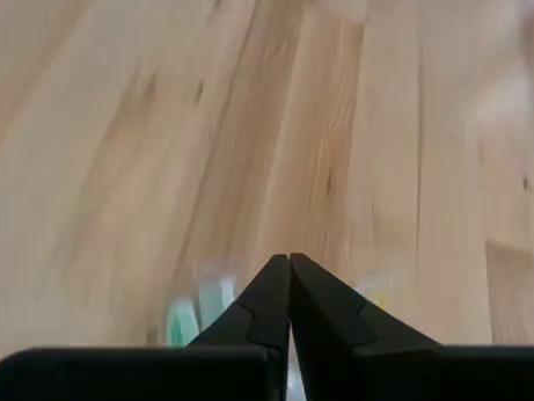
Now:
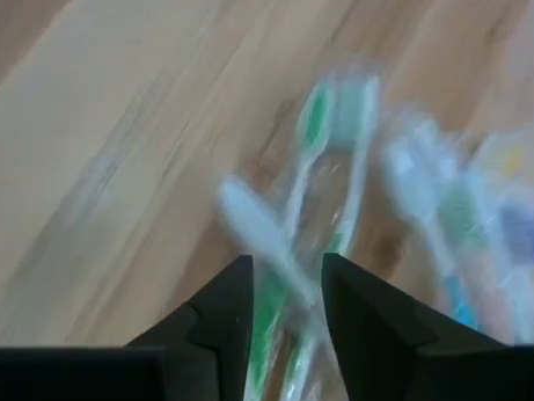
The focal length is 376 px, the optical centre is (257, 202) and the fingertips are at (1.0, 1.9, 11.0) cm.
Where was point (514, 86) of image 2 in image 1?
[365, 229]
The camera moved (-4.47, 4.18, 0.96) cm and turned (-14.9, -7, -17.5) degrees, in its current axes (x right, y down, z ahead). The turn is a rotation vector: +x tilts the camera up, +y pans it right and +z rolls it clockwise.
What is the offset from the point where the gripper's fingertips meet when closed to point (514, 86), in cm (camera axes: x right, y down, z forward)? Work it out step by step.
In image 1: (365, 229)
Lens distortion: small
With the camera's turn undone = (365, 229) rotated by (14.9, 7, 17.5) degrees = (418, 171)
Parallax in x = 418 − 514 = -96 px
Pixels from centre = 418 − 257 = 161 px
Depth = (focal length × move right − pixels from centre × move ahead) / parallax = (376 × (-4.47) − 161 × 0.96) / (-96) = (-1680.72 − 154.56) / (-96) = -1835.28 / (-96) = 19.1 cm
Right of the camera ≈ 13.2 cm
Down from the camera ≈ -6.0 cm
Offset = (right, down, depth) − fingertips = (13.2, -6.0, 19.1) − (1.0, 1.9, 11.0) = (12.2, -7.9, 8.1) cm
Between the fingers? no
